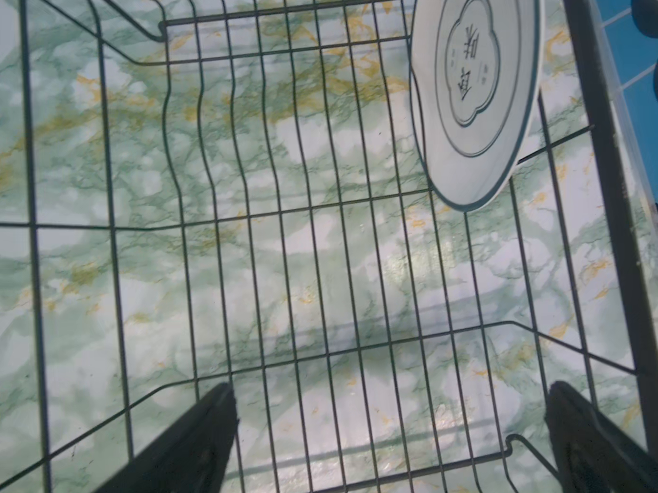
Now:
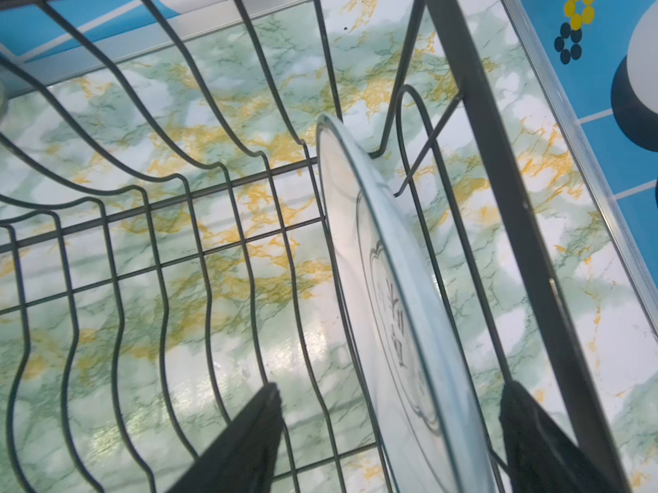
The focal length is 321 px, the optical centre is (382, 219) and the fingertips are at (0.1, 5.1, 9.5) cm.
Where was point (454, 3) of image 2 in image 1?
out of view
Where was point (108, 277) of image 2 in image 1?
[246, 62]
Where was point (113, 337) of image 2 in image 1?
[247, 103]
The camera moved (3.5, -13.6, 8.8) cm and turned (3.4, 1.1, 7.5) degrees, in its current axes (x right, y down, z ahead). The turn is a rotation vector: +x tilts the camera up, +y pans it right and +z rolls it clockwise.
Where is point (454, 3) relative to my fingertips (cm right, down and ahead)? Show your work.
In image 1: out of view, so can't triangulate
Depth by eye ≈ 8.8 cm
Right of the camera ≈ 2.0 cm
Down from the camera ≈ -5.5 cm
Offset = (right, down, depth) - fingertips = (2.0, -5.5, 8.8) - (0.1, 5.1, 9.5) = (1.9, -10.6, -0.7) cm
Would the fingertips close on that exact spot? no
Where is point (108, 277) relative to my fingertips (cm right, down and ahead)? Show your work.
In image 1: (246, 62)
Lens distortion: small, but non-square pixels can throw off triangulation
Depth by eye ≈ 21.3 cm
Right of the camera ≈ -18.3 cm
Down from the camera ≈ 3.7 cm
Offset = (right, down, depth) - fingertips = (-18.3, 3.7, 21.3) - (0.1, 5.1, 9.5) = (-18.4, -1.4, 11.8) cm
Would the fingertips close on that exact spot? no
